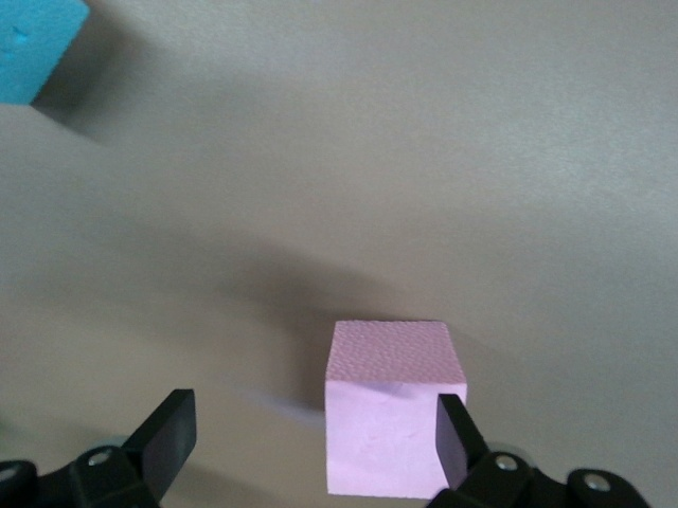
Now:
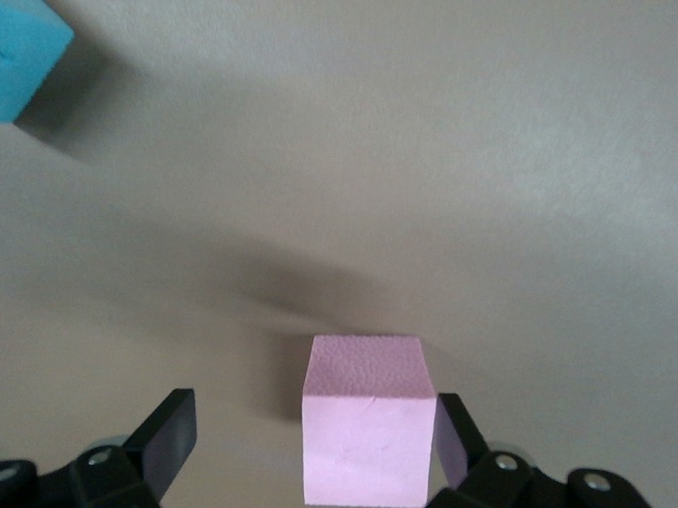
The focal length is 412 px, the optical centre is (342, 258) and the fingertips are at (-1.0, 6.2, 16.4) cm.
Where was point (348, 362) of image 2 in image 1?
[371, 347]
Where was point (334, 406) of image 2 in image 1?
[358, 392]
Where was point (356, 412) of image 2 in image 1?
[382, 397]
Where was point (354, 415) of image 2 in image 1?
[379, 401]
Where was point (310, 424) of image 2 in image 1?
[334, 411]
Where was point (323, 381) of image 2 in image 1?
[347, 366]
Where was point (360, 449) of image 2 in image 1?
[386, 436]
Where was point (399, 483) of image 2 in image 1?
[428, 472]
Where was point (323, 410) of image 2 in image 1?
[347, 395]
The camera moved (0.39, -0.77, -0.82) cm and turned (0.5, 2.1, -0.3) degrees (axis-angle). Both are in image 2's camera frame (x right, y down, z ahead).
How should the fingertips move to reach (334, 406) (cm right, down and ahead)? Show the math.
In image 1: (358, 392)
Lens distortion: small, but the parallax is too slight for a reliable depth
Depth ≈ 17.9 cm
Right of the camera = (x - centre x) · depth / focal length = (334 - 342) · 17.9 / 412 = -0.3 cm
Down from the camera = (y - centre y) · depth / focal length = (406 - 258) · 17.9 / 412 = 6.4 cm
Offset = (right, down, depth) - fingertips = (-0.3, 6.4, 17.9) - (-1.0, 6.2, 16.4) = (0.7, 0.2, 1.5) cm
Between the fingers? maybe
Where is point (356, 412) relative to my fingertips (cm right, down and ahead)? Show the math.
In image 1: (382, 397)
Lens distortion: small
Corrected for the turn = (382, 397) rotated by (-0.5, -2.1, 0.3) degrees = (366, 401)
Parallax in y = 401 - 412 = -11 px
Pixels from centre = 401 - 258 = 143 px
Depth = (focal length · move down - pixels from centre · move ahead) / parallax = (412 · (-0.77) - 143 · (-0.82)) / (-11) = (-317.24 - (-117.26)) / (-11) = -199.98 / (-11) = 18.2 cm
Right of the camera = (x - centre x) · depth / focal length = (356 - 342) · 18.2 / 412 = 0.6 cm
Down from the camera = (y - centre y) · depth / focal length = (412 - 258) · 18.2 / 412 = 6.8 cm
Offset = (right, down, depth) - fingertips = (0.6, 6.8, 18.2) - (-1.0, 6.2, 16.4) = (1.6, 0.6, 1.8) cm
Between the fingers? no
